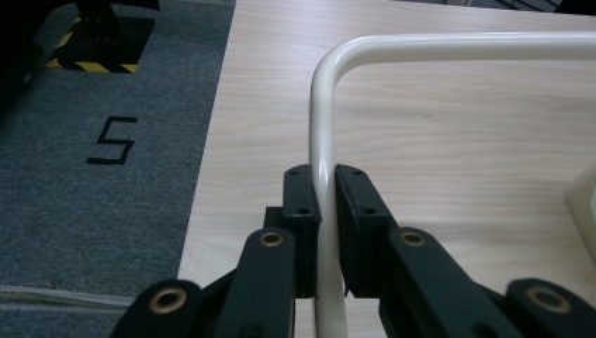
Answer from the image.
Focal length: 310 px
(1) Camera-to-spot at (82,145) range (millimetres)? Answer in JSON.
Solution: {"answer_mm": 992}
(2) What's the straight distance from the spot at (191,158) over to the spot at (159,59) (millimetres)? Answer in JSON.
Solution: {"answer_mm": 526}
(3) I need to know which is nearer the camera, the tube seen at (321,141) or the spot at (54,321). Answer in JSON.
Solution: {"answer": "tube seen at (321,141)"}
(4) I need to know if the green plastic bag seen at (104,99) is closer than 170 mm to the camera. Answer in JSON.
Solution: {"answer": null}
